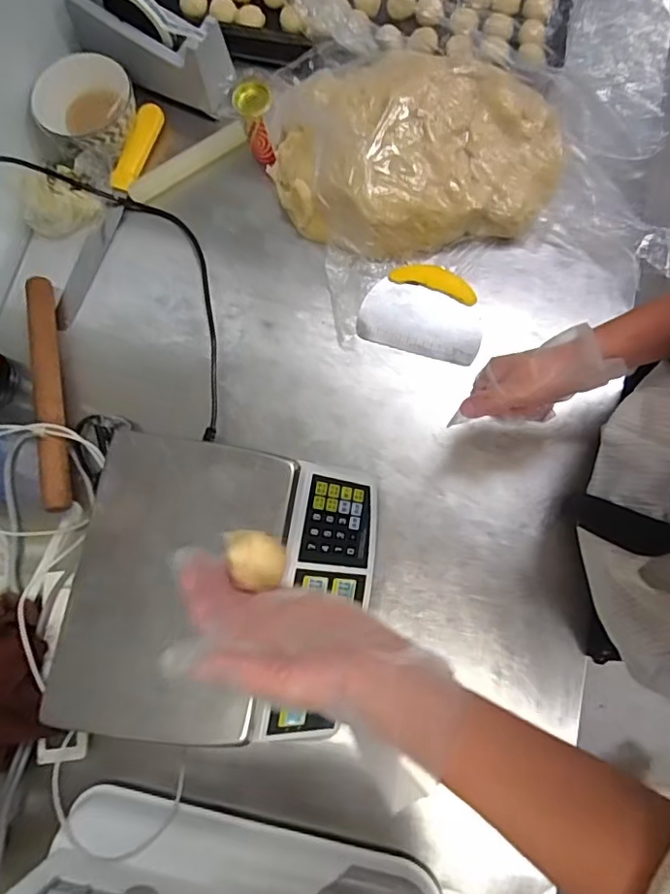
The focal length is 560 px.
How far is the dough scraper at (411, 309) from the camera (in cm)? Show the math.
Edges: (361, 303), (482, 333)
True size ≈ 16.0 cm
Size in pixels = √((482 − 361)² + (333 − 303)²) = 125 px
Depth = focal length × true size / size in pixels = 560 × 16.0 / 125 = 71.7 cm
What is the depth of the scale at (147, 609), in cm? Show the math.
Edges: (245, 448), (185, 747)
True size ≈ 32.1 cm
Size in pixels = √((245 − 185)² + (747 − 448)²) = 305 px
Depth = focal length × true size / size in pixels = 560 × 32.1 / 305 = 58.9 cm
